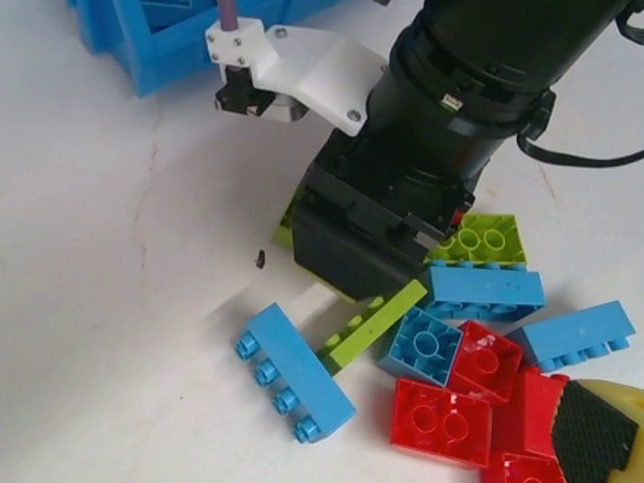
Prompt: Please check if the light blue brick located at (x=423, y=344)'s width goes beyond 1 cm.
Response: Yes

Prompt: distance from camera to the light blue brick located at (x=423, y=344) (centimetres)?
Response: I'd estimate 29.9 cm.

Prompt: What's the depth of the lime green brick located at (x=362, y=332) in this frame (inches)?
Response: Depth: 11.1 in.

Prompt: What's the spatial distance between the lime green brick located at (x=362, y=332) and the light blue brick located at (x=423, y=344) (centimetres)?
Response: Roughly 4.0 cm.

